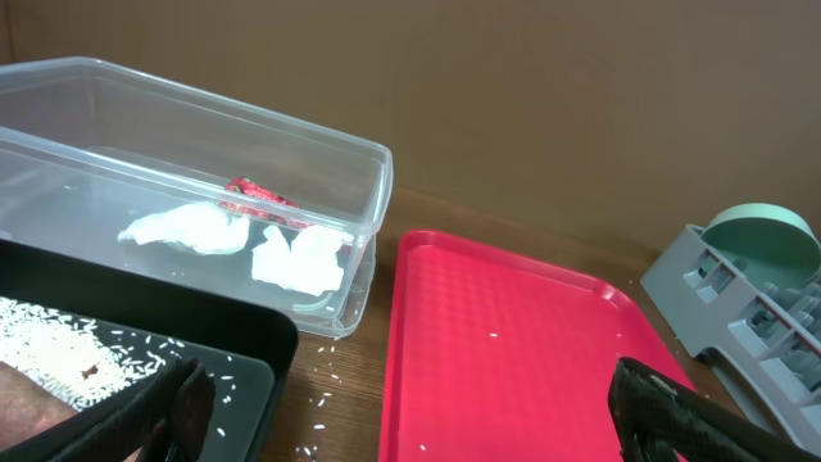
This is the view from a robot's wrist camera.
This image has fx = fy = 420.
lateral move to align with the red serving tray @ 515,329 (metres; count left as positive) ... -0.10
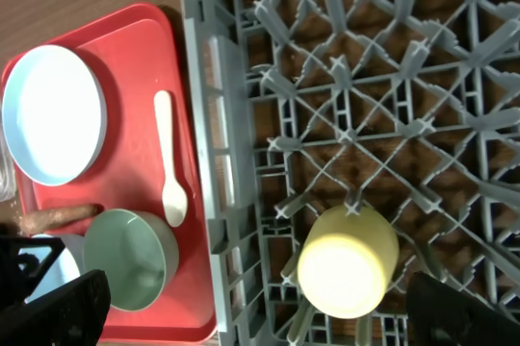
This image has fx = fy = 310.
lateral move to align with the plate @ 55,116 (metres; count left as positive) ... 0.28
